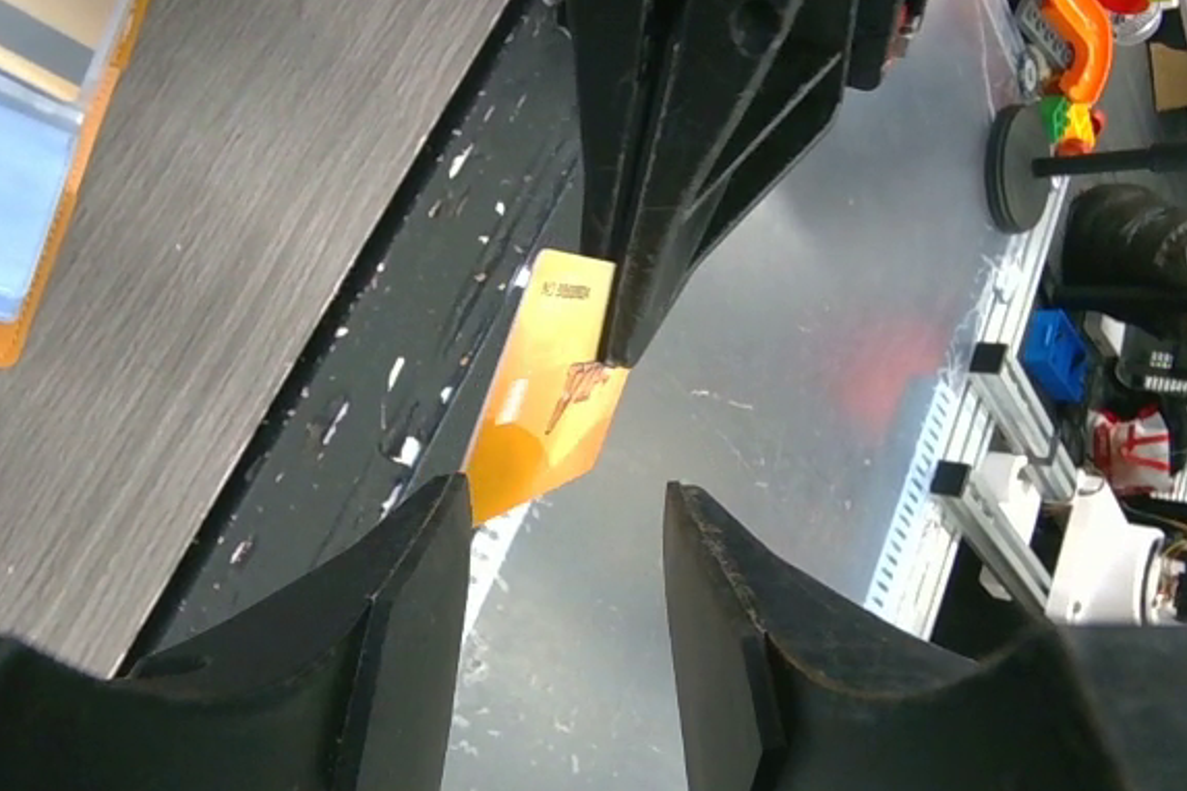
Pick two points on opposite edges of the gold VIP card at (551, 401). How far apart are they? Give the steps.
True size: about 5.2 cm
Opposite edges: (514, 505), (601, 261)
Size in pixels = sqrt((601 - 514)^2 + (505 - 261)^2) = 259 px
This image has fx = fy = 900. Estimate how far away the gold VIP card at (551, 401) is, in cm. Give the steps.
Depth = focal length * true size / size in pixels = 900 * 5.2 / 259 = 18.1 cm
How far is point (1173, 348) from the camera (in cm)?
360.5
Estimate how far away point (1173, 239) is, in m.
2.991
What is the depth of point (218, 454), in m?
0.321
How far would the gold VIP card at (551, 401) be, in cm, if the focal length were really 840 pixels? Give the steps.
Depth = focal length * true size / size in pixels = 840 * 5.2 / 259 = 16.9 cm
